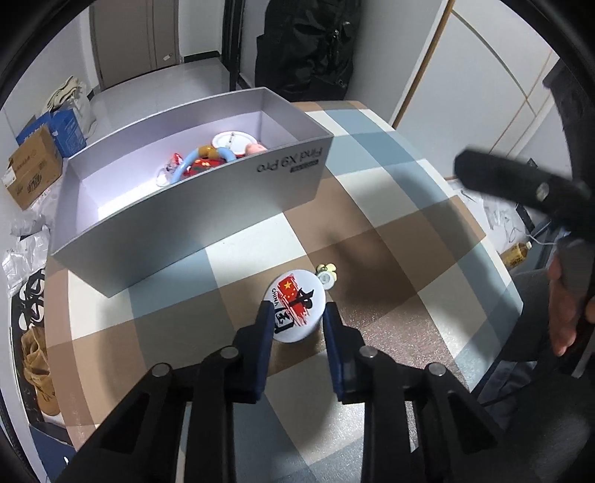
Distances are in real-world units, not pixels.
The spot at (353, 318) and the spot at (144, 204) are 137mm apart.
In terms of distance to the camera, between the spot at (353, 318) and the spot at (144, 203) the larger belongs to the spot at (353, 318).
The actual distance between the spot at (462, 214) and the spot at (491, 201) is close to 1249mm.
